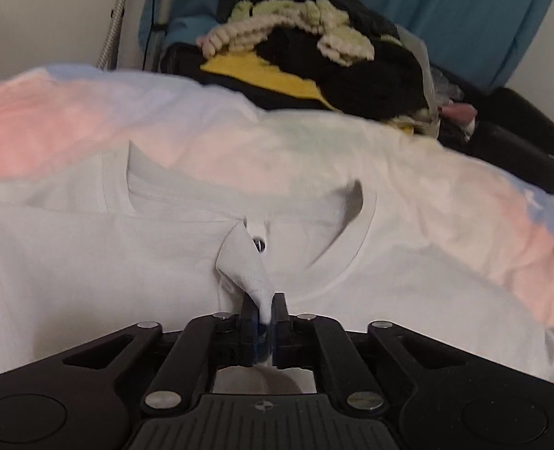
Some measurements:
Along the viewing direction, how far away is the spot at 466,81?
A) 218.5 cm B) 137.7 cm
B)
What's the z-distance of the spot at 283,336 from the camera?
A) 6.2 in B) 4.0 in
B)
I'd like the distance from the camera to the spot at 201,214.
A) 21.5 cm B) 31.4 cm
A)
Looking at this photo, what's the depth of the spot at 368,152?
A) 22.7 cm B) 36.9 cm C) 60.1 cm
B)
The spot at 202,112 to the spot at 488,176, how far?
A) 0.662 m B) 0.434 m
B)
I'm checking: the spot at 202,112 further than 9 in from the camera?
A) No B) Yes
B)
